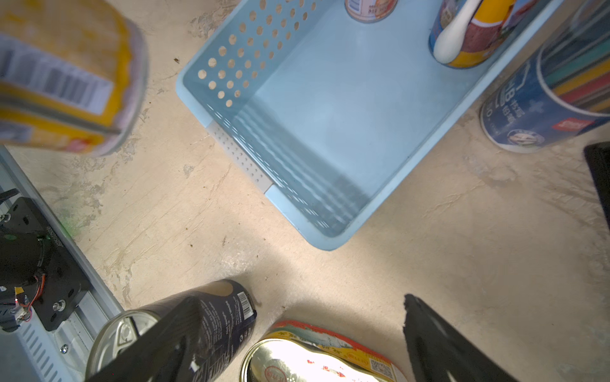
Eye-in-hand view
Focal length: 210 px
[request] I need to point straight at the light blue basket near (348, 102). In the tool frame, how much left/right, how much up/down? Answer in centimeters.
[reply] 5.3 centimeters right / 6.1 centimeters up
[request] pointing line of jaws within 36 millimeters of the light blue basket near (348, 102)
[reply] No
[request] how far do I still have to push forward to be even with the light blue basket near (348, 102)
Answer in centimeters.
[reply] Approximately 20.7 centimeters
